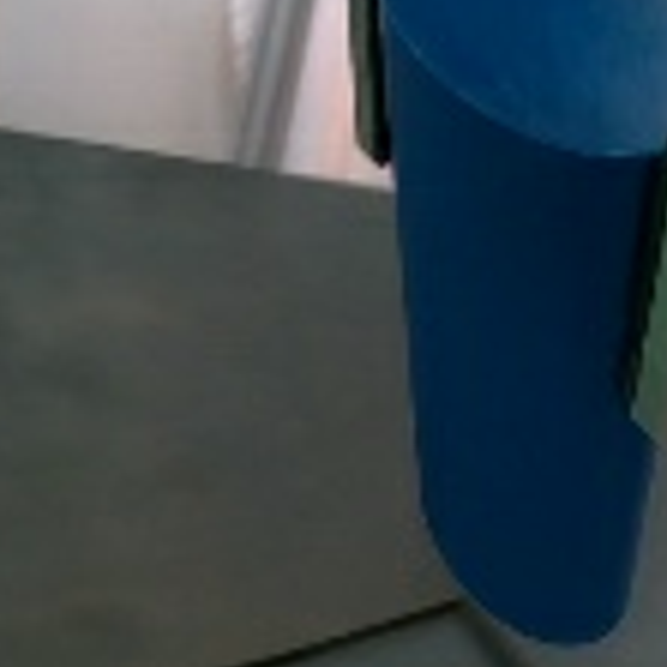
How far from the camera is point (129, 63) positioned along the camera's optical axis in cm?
108.1

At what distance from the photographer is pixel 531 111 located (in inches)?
4.69

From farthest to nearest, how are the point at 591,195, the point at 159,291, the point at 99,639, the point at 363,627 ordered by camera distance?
1. the point at 363,627
2. the point at 159,291
3. the point at 99,639
4. the point at 591,195

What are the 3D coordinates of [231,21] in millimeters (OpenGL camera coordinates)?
(-111, 265, -1120)

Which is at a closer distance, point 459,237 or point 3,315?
point 459,237

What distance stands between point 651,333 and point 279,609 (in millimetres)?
412

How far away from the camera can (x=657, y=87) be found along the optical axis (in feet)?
0.396

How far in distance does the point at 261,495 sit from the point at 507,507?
1.222ft

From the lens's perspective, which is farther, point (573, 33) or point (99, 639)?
point (99, 639)

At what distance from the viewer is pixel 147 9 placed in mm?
1072

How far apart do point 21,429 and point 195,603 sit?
0.348 feet

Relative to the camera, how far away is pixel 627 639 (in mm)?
546

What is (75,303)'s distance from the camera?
47.6 cm

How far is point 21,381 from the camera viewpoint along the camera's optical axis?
17.79 inches

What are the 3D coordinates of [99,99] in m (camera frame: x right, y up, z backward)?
(-0.247, 0.187, -1.077)

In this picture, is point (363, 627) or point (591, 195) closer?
point (591, 195)

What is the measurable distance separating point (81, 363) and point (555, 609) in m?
0.344

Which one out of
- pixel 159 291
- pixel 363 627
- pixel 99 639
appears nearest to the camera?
pixel 99 639

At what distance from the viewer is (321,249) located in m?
0.576

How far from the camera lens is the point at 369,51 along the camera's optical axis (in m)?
0.141

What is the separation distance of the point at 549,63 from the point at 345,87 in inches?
36.46

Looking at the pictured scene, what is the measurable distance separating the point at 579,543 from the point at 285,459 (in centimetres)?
38.4

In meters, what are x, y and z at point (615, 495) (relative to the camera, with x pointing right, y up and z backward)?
(0.048, -0.020, -0.153)
